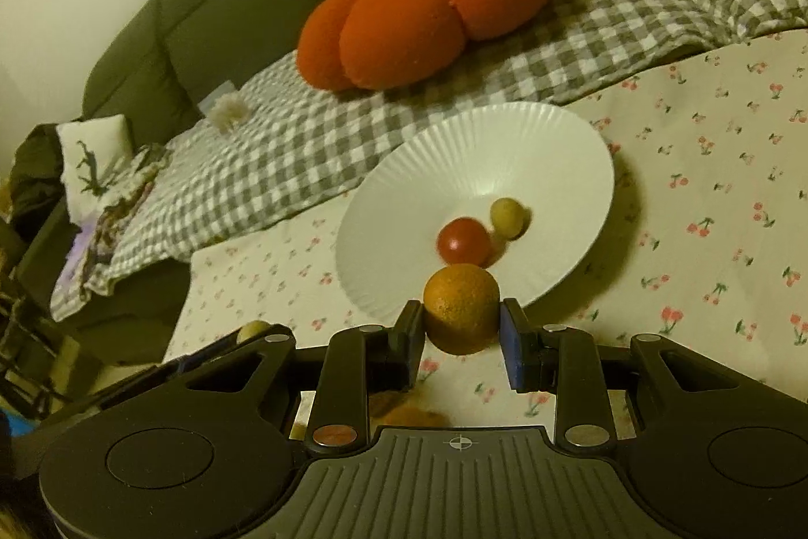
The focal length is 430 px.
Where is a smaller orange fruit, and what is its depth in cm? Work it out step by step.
Pixel: (459, 295)
Endpoints: (461, 264), (461, 354)
Apparent size = 354 - 264 = 90 px
True size ≈ 2.9 cm
Distance from the camera = focal length × true size / apparent size = 430 × 2.9 / 90 = 13.9 cm
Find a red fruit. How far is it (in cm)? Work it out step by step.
Pixel: (462, 240)
Endpoints: (437, 240), (490, 242)
Apparent size = √((490 - 437)² + (242 - 240)²) = 53 px
True size ≈ 3.5 cm
Distance from the camera = focal length × true size / apparent size = 430 × 3.5 / 53 = 28.4 cm
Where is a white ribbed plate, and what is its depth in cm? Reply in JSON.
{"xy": [536, 154], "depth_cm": 32.0}
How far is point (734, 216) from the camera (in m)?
0.227
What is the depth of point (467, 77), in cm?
40.6
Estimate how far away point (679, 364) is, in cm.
7.7
